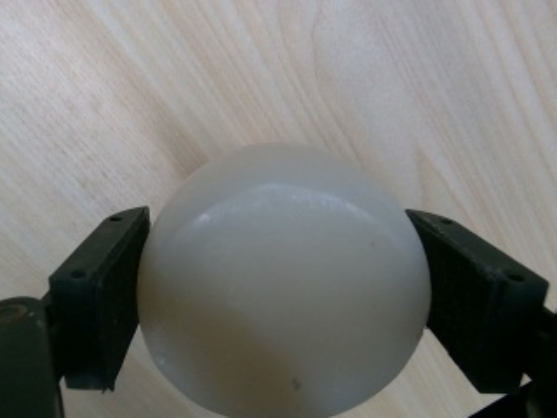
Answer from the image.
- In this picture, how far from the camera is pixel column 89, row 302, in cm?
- Approximately 6.3 centimetres.
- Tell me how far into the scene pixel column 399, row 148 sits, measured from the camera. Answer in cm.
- Looks like 15.5 centimetres.
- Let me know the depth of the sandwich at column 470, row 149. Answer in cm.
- This image doesn't seem to have a sandwich in it.
